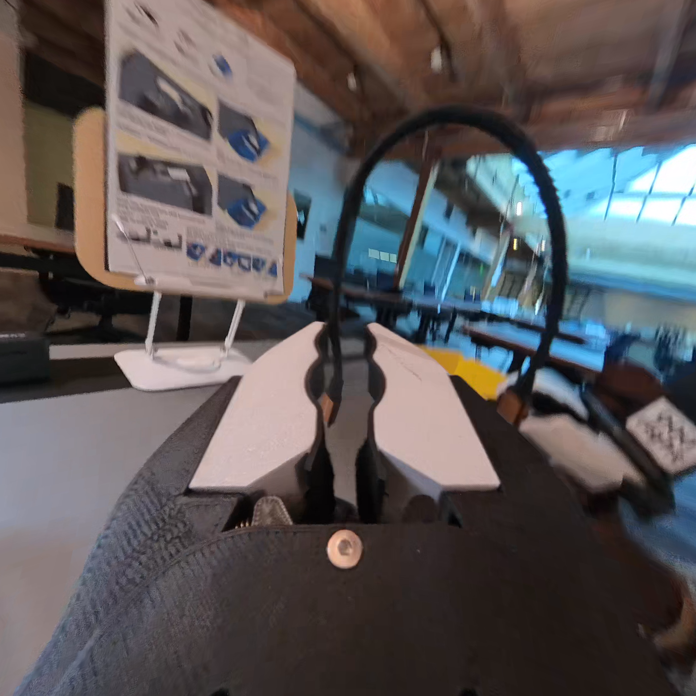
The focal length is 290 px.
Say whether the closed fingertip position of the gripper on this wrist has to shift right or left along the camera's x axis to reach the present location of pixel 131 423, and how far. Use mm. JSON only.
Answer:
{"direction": "left", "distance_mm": 271}

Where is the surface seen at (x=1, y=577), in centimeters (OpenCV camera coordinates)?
(-23.1, 15.3, 19.4)

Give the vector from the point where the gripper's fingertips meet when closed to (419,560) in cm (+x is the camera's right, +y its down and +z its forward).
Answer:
(1.2, 4.4, -9.6)

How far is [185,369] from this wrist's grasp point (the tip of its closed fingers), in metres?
0.484

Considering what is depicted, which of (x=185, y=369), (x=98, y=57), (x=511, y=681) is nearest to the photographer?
(x=511, y=681)

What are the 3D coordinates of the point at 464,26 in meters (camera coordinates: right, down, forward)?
(1.150, -3.184, 2.890)

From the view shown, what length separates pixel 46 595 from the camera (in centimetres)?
19.1

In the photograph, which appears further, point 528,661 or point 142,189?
point 142,189

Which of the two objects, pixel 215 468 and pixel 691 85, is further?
pixel 691 85

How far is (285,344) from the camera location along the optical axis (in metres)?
0.110

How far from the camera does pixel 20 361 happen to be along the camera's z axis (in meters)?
0.377

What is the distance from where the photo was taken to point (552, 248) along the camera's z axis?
0.098m

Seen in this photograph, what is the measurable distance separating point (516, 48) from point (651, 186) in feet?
9.830

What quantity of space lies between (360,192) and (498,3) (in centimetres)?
401.0

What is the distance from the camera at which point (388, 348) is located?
0.107 meters

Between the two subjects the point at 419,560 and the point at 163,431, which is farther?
the point at 163,431

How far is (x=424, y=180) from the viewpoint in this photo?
15.526 feet

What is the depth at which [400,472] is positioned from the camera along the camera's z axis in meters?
0.067

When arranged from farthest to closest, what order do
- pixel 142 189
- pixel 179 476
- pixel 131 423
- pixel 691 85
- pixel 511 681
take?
pixel 691 85, pixel 142 189, pixel 131 423, pixel 179 476, pixel 511 681

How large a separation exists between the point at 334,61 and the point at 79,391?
518.0 centimetres

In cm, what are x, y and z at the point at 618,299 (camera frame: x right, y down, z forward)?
(437.2, -78.3, 472.4)

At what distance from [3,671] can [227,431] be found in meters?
0.232

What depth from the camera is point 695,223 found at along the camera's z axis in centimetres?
413.2

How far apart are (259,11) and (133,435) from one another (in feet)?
16.456

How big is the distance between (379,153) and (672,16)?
3933mm

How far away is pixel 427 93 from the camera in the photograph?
3.999 m

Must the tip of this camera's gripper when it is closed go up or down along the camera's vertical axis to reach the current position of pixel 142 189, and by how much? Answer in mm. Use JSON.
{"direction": "up", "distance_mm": 217}
